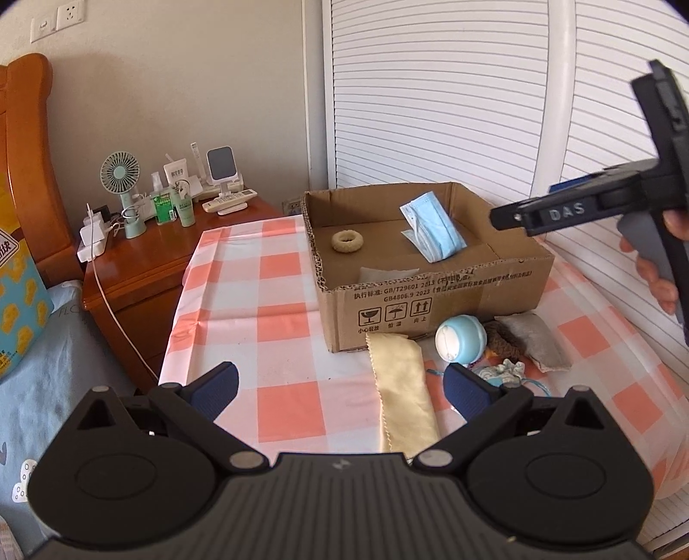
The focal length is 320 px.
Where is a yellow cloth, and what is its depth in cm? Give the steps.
Pixel: (398, 384)
Opposite edges: (379, 397), (428, 390)
Span in the image = √((428 - 379)² + (397 - 390)²) = 49 px
Real span ≈ 4.2 cm
Distance = focal length × real span / span in the image = 320 × 4.2 / 49 = 27.4 cm
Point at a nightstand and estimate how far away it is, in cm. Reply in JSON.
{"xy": [172, 259], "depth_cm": 56.4}
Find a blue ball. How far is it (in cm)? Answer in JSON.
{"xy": [461, 338], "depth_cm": 26.0}
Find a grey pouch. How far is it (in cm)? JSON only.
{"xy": [536, 340], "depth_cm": 27.7}
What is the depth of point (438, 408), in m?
0.252
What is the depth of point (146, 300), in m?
0.553
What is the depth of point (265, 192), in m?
1.052
